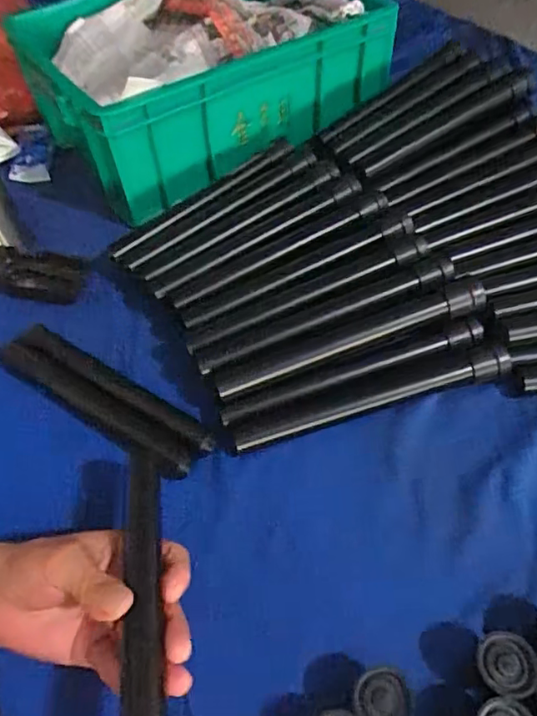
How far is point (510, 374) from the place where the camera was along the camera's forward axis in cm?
47.3

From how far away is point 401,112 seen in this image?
0.634 metres

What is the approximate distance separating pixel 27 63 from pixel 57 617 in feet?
1.878

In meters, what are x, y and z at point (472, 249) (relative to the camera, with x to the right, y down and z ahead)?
(0.197, -0.104, 0.530)

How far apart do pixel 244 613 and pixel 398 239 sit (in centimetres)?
36.0

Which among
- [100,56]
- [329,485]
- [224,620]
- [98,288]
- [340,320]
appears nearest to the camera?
[224,620]

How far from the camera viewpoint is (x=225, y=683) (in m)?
0.355

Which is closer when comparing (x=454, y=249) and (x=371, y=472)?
(x=371, y=472)

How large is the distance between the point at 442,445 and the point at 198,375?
0.211 m

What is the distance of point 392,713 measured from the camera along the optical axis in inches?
12.33

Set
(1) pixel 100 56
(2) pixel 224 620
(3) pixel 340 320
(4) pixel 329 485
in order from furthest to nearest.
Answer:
(1) pixel 100 56
(3) pixel 340 320
(4) pixel 329 485
(2) pixel 224 620

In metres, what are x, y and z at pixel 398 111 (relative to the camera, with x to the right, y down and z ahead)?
(0.150, -0.283, 0.636)

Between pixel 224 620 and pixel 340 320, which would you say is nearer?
pixel 224 620

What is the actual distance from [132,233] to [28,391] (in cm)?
19.2

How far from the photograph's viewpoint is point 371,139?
61.8cm

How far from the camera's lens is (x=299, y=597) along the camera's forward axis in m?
0.389

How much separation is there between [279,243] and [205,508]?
265 mm

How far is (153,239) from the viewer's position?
562mm

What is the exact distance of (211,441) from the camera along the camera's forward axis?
0.456 metres

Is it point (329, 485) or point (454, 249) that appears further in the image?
point (454, 249)

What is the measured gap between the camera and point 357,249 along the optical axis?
0.535 metres

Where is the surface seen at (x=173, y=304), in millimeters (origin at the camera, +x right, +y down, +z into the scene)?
(-90, -51, 524)

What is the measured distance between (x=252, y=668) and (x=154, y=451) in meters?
0.179
